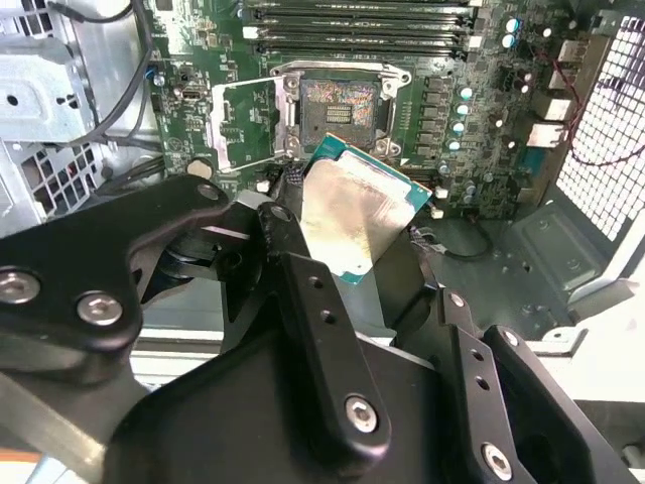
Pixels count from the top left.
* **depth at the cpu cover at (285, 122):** 11.9 in.
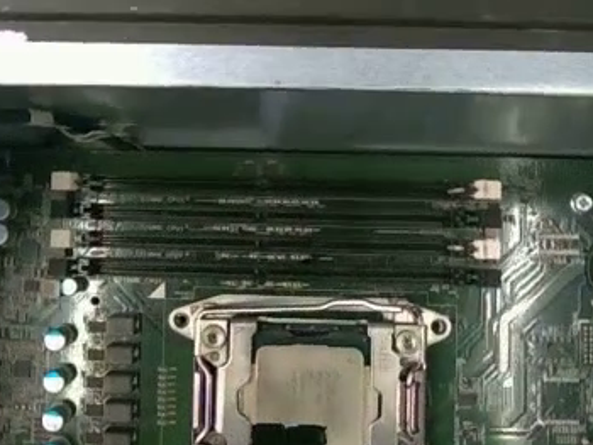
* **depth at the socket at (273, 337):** 9.6 in.
